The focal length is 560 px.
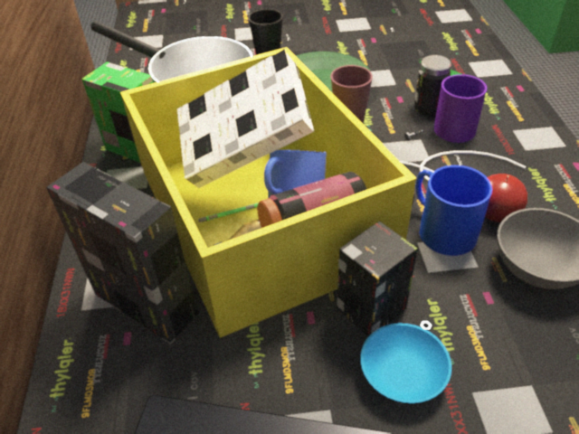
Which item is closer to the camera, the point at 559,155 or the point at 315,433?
the point at 315,433

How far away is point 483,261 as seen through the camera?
2.825ft

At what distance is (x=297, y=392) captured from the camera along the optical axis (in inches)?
28.34

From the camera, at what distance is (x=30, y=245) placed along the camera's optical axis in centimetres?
110.3

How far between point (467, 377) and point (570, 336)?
0.162 metres

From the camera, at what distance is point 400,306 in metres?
0.783

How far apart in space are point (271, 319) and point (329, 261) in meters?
0.118

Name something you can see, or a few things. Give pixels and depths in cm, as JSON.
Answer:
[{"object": "pen", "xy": [227, 212], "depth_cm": 94.3}, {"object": "bowl", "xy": [405, 363], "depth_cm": 74.0}, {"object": "book", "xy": [243, 119], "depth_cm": 82.1}]

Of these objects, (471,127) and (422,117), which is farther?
(422,117)

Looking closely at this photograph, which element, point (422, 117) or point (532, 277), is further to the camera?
point (422, 117)

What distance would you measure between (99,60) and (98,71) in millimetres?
1741

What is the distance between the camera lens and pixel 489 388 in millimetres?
715

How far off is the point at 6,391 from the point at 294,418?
1.801ft

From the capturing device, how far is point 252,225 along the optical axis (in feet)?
2.782

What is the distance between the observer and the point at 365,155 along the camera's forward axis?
83.9 centimetres

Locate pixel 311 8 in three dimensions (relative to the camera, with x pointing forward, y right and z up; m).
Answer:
(1.491, 0.059, 0.551)

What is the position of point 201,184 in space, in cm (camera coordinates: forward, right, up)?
(85.5, -13.4, 4.9)

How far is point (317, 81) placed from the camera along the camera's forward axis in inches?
36.31
